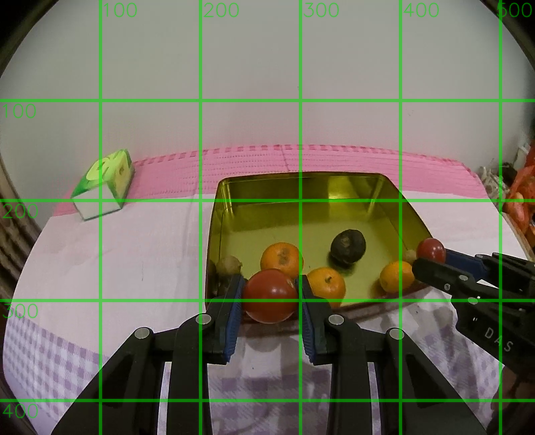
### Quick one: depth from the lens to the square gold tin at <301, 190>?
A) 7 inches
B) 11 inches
B

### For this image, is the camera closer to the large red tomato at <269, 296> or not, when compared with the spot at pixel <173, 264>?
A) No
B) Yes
B

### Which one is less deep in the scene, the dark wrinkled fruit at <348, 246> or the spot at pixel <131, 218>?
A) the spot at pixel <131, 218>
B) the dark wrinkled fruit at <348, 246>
B

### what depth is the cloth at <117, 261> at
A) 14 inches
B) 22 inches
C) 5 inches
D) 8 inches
D

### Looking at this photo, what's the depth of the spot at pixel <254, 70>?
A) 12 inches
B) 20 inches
A

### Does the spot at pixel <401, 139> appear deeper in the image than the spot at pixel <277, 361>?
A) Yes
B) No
A

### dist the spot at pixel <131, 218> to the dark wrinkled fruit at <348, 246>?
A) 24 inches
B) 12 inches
B

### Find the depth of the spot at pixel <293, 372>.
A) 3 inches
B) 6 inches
B

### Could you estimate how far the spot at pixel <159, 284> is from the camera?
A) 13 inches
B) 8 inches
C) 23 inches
B

